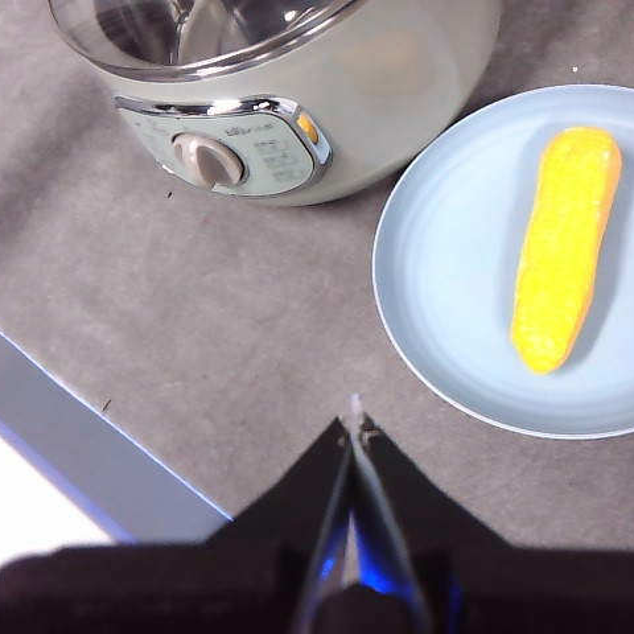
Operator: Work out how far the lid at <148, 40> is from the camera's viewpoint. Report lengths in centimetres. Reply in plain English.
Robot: From the lens, the lid at <148, 40> is about 36.4 cm away.
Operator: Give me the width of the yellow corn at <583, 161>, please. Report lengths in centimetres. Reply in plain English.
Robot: The yellow corn at <583, 161> measures 3.5 cm across.
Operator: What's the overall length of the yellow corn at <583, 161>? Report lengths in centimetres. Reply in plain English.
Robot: The object referred to as the yellow corn at <583, 161> is roughly 13.0 cm long.
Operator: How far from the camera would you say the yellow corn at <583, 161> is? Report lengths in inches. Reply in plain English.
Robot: Relative to the camera, the yellow corn at <583, 161> sits at a depth of 12.0 in.
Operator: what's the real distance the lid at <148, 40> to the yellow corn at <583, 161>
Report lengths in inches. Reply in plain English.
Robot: A straight line from the lid at <148, 40> to the yellow corn at <583, 161> would be 10.4 in long.
